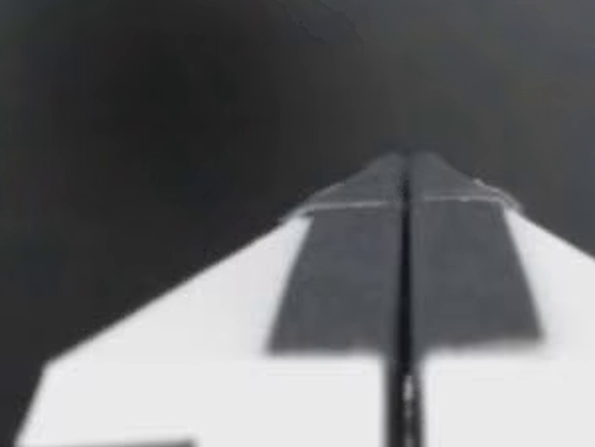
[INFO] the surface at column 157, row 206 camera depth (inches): 12.5
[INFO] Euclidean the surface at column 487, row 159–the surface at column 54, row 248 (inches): 4.4
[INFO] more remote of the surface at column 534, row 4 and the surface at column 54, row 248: surface at column 534, row 4
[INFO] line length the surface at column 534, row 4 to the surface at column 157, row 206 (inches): 4.9
